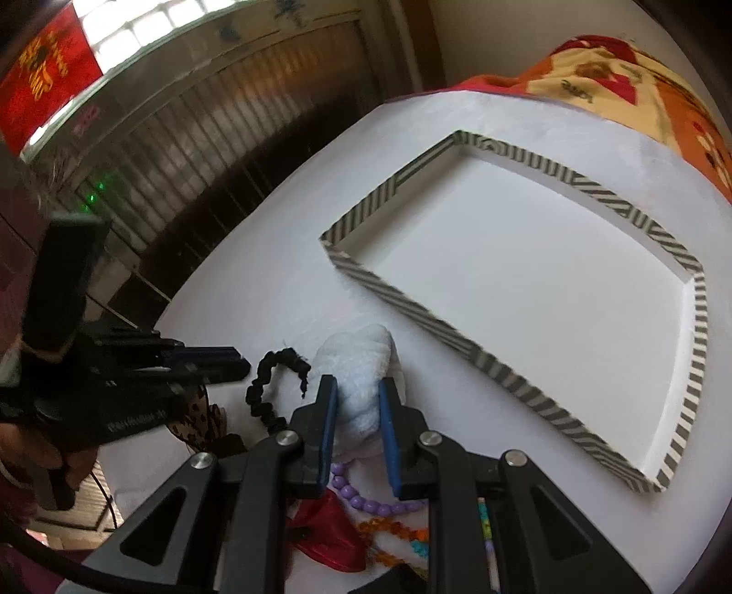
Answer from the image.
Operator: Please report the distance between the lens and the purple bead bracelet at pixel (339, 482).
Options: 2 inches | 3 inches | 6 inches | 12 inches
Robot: 6 inches
